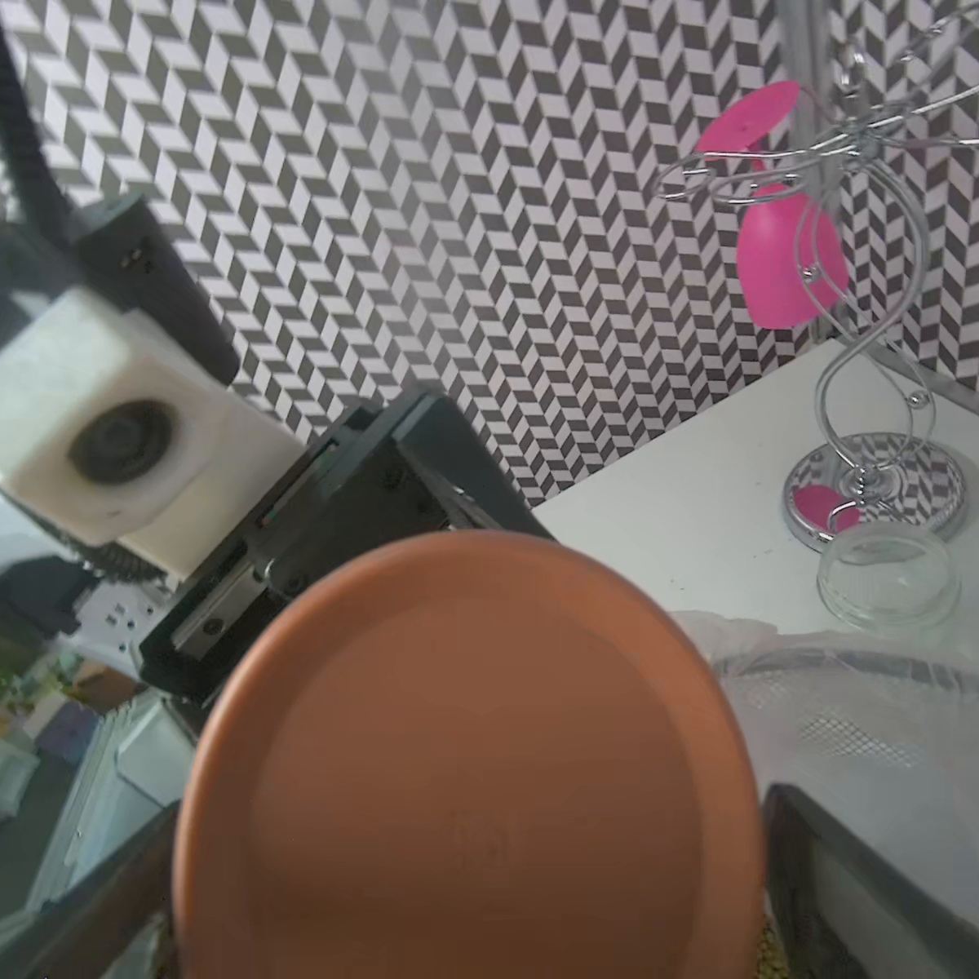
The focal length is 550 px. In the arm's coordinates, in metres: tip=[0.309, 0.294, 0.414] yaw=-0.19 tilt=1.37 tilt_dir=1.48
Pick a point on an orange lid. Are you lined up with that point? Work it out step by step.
Orange lid: at (467, 763)
Going straight down, the gripper lands at: (465, 826)
Gap right in the image ≈ 0.009 m
Gap up in the image ≈ -0.001 m
Image right, in the arm's axes = (cos(yaw), sin(yaw)) = (cos(-0.19), sin(-0.19)) = (0.982, -0.189)
Image up, in the arm's axes = (-sin(yaw), cos(yaw)) = (0.189, 0.982)
Move = gap right × image right + gap up × image up = 0.009 × (0.982, -0.189) + (-0.001) × (0.189, 0.982) = (0.009, -0.003) m
Target = tip + move = (0.309, 0.294) + (0.009, -0.003) = (0.318, 0.291) m
Distance to move = √(0.009² + (-0.003)²) = 0.009 m
Lined up (within 0.02 m)? 0.009 < 0.02, so yes
